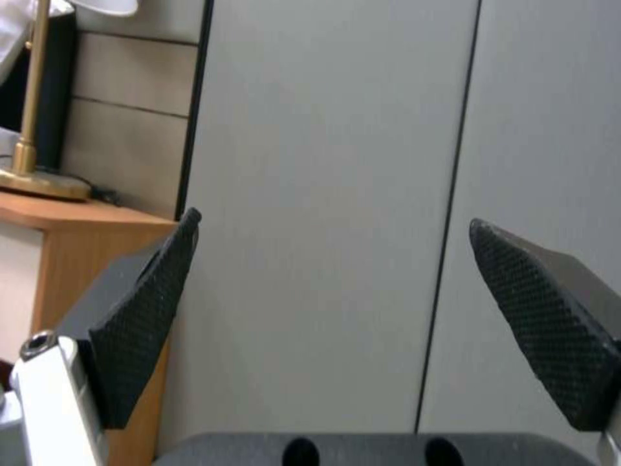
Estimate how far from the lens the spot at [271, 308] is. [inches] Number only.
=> 26.3
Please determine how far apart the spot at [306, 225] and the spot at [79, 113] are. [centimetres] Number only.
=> 63.8
